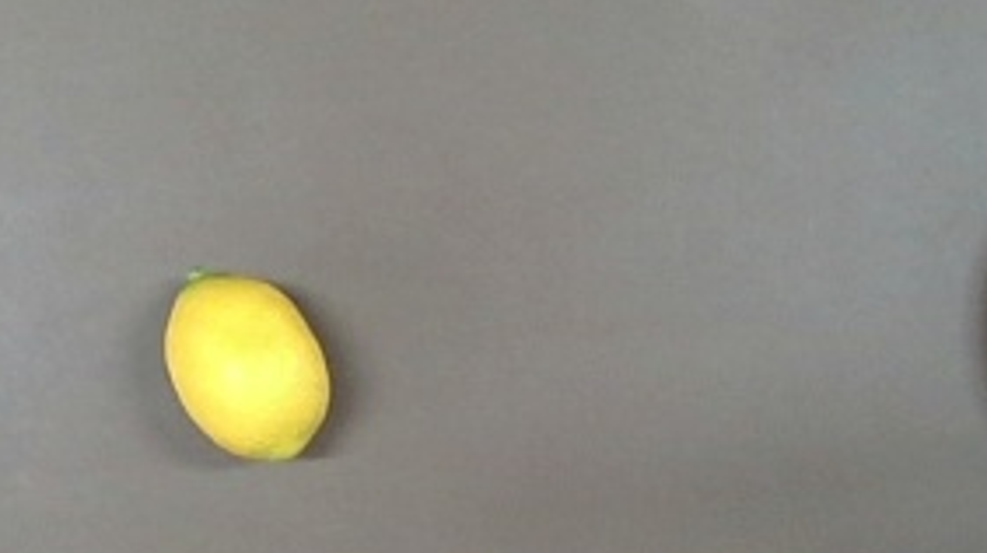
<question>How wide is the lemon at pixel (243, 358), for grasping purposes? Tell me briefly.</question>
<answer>Around 7 centimetres across.</answer>
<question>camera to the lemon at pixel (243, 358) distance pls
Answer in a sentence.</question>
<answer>I'd estimate 57 centimetres.</answer>
